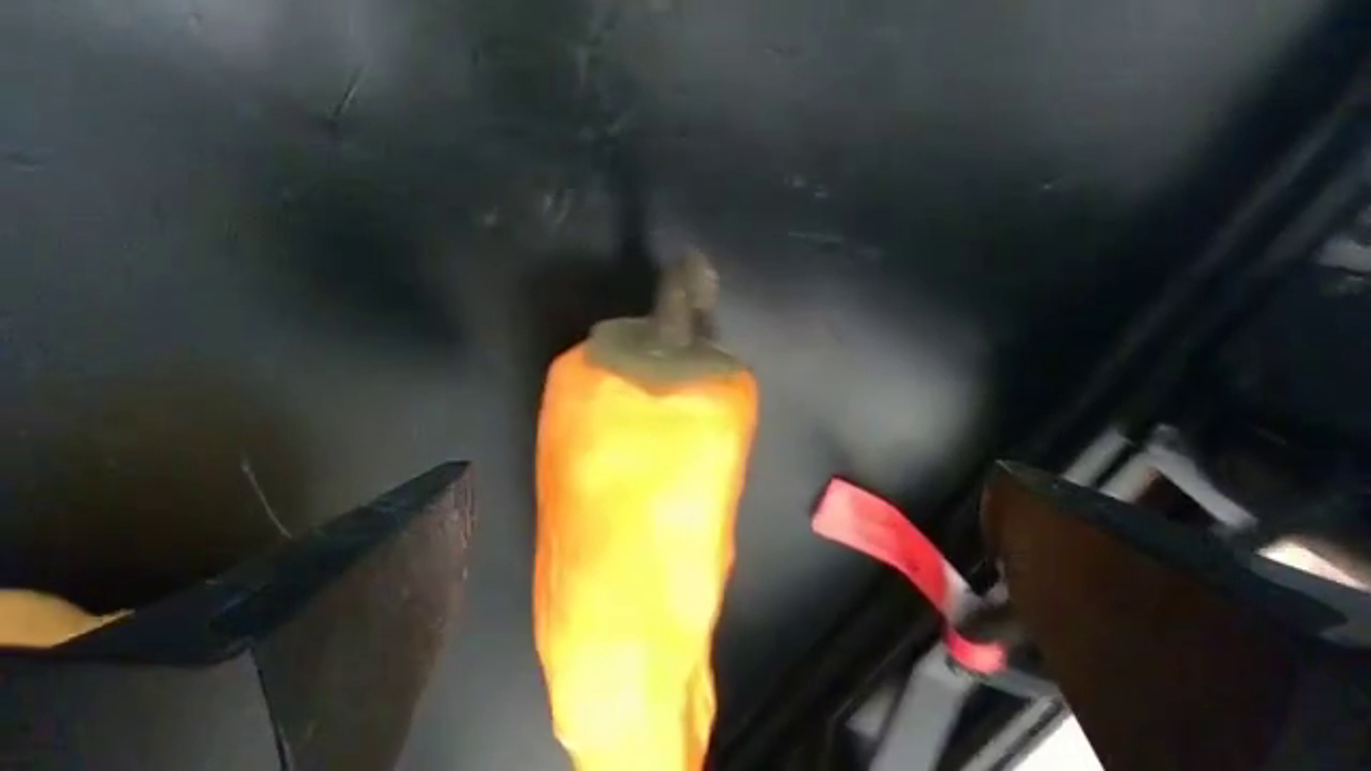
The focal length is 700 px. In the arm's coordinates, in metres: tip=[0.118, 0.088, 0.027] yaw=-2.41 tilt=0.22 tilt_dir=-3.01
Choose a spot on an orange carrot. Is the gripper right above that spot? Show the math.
Orange carrot: at (639, 545)
Going straight down, the gripper lands at: (737, 470)
Gap right in the image ≈ -0.017 m
Gap up in the image ≈ -0.012 m
Image right, in the arm's axes = (cos(yaw), sin(yaw)) = (cos(-2.41), sin(-2.41)) = (-0.744, -0.668)
Image up, in the arm's axes = (-sin(yaw), cos(yaw)) = (0.668, -0.744)
Move = gap right · image right + gap up · image up = -0.017 · (-0.744, -0.668) + (-0.012) · (0.668, -0.744) = (0.005, 0.020) m
New position = tip + move = (0.118, 0.088) + (0.005, 0.020) = (0.123, 0.108) m
Distance to move = √(0.005² + 0.020²) = 0.021 m
Lined up (within 0.02 m)? 0.021 ≥ 0.02, so no
